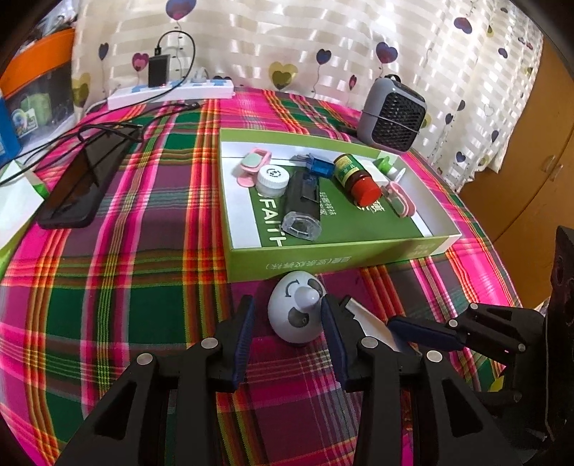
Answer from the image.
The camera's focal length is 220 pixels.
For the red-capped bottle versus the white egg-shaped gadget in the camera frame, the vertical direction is up.
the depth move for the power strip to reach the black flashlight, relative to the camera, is closer
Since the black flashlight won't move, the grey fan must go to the left in the image to meet it.
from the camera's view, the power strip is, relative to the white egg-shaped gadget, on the left.
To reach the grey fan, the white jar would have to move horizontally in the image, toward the right.
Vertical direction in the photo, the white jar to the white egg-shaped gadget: down.
